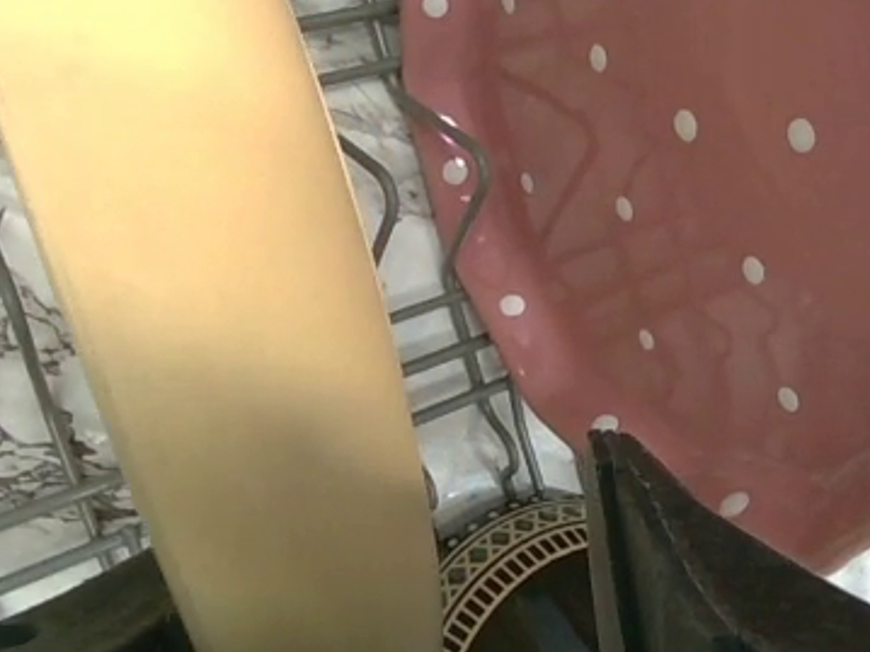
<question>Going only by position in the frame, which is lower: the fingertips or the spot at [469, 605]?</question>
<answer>the spot at [469, 605]</answer>
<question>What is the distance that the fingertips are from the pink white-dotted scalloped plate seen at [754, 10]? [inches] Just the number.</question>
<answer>3.9</answer>
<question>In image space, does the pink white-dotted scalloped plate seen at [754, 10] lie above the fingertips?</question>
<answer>yes</answer>
